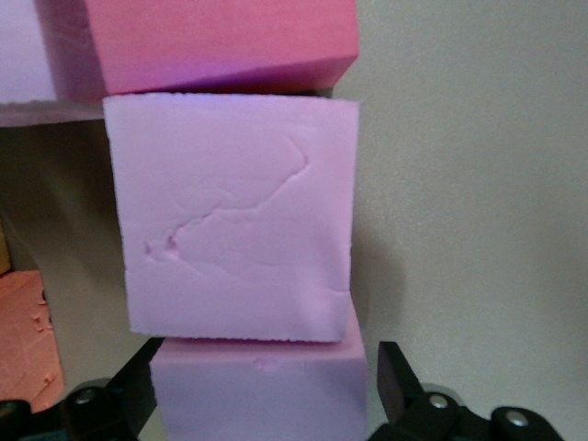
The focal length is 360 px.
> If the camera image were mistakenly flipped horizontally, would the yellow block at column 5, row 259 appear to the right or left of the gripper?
Right
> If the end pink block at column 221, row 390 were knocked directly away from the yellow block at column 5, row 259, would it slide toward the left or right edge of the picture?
Right
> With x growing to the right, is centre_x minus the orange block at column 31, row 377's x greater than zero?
Yes
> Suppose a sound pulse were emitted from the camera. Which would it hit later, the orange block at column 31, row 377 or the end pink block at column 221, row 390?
The orange block
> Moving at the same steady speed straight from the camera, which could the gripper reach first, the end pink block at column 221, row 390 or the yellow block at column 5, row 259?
The end pink block
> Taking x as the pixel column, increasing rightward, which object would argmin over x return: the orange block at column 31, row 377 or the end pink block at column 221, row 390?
The orange block
